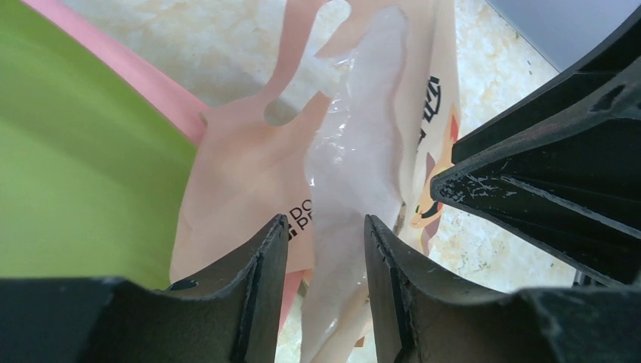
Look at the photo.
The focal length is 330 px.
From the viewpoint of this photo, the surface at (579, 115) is 9.7 cm away.
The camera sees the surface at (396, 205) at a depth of 15.6 cm.
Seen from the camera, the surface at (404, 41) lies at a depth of 15.3 cm.
